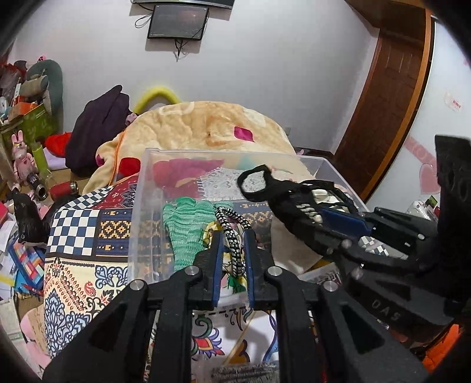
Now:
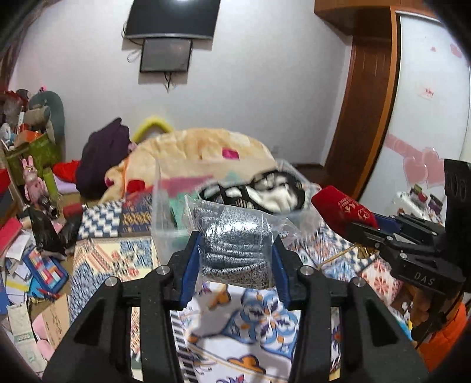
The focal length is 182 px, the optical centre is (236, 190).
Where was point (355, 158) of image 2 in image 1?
[367, 152]
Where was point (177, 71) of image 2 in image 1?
[189, 39]
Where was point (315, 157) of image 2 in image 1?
[326, 144]
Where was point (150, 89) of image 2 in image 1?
[158, 56]
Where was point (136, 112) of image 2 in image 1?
[140, 81]
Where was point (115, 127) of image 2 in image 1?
[113, 96]
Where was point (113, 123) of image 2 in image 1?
[112, 91]
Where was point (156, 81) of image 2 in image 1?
[165, 49]
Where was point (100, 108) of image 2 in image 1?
[102, 76]
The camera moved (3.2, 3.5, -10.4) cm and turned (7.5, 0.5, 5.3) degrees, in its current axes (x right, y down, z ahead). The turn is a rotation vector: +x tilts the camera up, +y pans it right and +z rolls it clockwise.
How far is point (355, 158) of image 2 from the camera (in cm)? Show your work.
In image 1: (367, 152)
Lens distortion: too large to triangulate
Estimated depth: about 181.9 cm
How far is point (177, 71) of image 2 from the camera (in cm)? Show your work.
In image 1: (189, 39)
Lens distortion: too large to triangulate
Estimated depth: about 114.2 cm
